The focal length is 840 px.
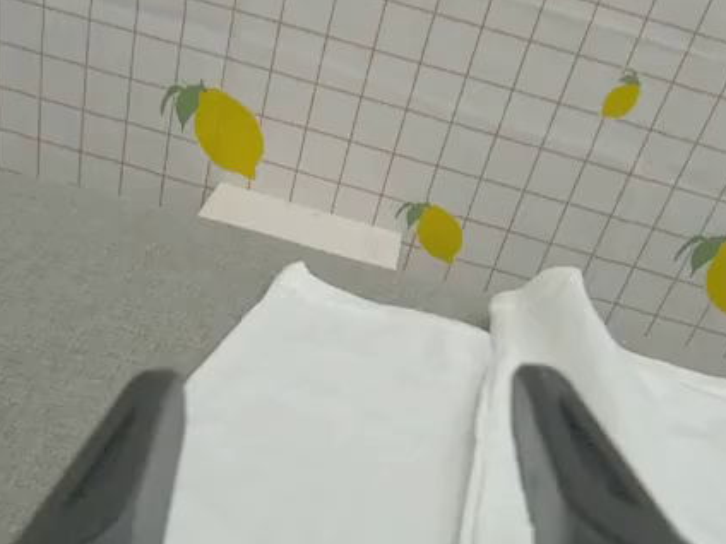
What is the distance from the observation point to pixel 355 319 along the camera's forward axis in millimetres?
405

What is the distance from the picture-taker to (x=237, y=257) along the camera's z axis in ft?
1.435

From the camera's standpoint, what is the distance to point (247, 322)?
1.255 feet

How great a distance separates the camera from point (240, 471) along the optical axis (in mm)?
296

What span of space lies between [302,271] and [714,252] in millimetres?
682

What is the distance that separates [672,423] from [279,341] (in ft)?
0.592

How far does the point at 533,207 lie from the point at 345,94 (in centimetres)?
24.4

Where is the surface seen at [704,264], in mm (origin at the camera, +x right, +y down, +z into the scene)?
(384, -9, 970)

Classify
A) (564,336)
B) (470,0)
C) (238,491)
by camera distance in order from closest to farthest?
(238,491) < (564,336) < (470,0)

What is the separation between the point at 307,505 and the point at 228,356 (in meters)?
0.088

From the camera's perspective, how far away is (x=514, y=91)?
2.958 ft

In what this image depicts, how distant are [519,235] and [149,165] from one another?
0.436 meters

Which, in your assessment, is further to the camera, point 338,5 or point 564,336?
point 338,5

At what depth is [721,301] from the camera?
990 mm

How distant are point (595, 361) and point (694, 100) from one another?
1.970 feet

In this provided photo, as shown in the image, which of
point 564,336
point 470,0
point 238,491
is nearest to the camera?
point 238,491

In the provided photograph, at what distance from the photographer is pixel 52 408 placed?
305 mm

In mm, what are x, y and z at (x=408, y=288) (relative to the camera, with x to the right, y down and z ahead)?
(24, 8, 460)

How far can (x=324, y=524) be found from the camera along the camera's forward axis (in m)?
0.284

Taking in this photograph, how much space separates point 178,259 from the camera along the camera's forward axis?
422 millimetres

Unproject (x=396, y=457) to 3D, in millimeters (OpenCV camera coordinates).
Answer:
(13, 72, 323)
